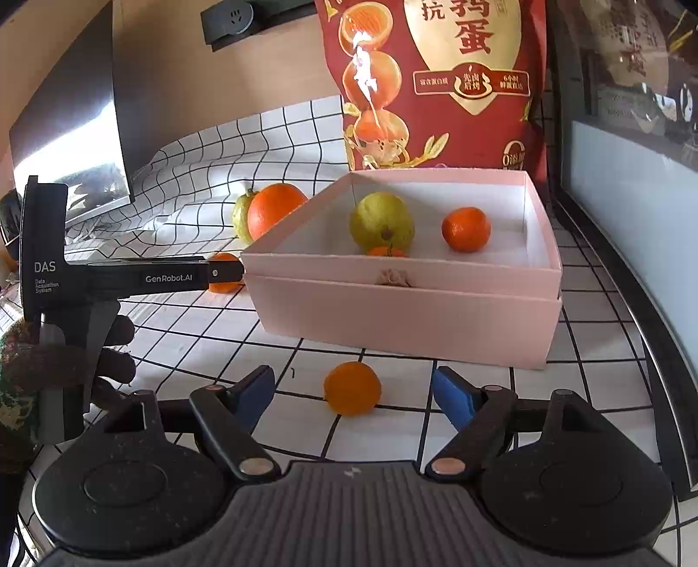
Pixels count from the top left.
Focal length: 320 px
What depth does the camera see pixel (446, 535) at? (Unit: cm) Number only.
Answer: 3.9
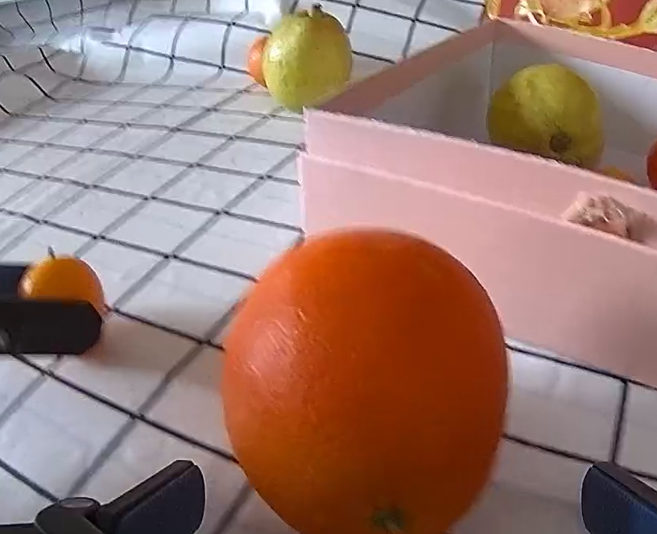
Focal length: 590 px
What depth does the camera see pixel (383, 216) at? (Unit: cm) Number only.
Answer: 20.6
